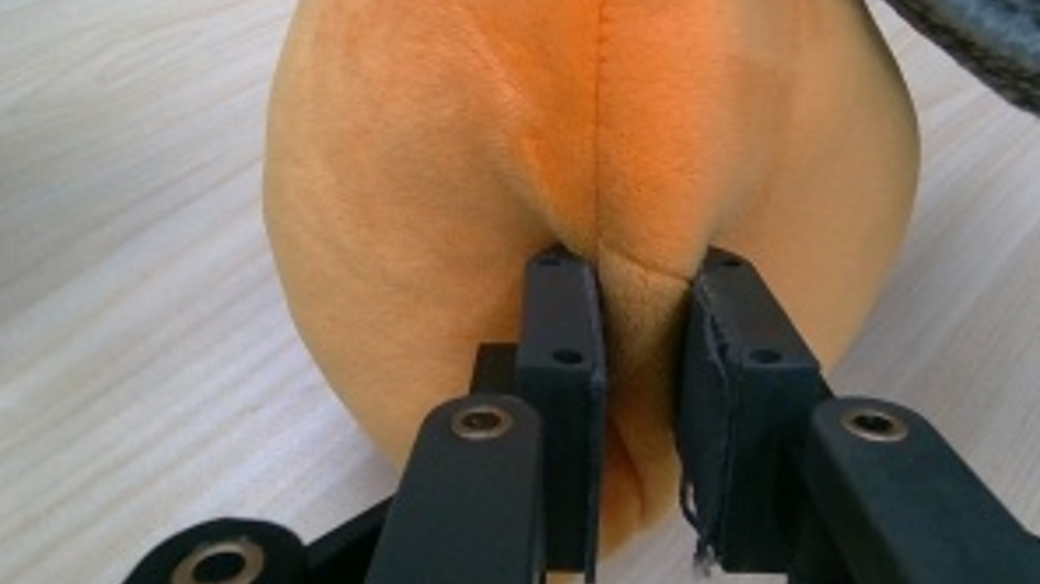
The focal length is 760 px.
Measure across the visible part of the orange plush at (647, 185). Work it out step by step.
True span: about 9.2 cm
Endpoints: (289, 41), (880, 279)
Apparent span = sqrt((880 - 289)^2 + (279 - 41)^2) = 637 px
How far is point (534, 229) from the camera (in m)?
0.092
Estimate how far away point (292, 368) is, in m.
0.188
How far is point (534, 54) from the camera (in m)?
0.083
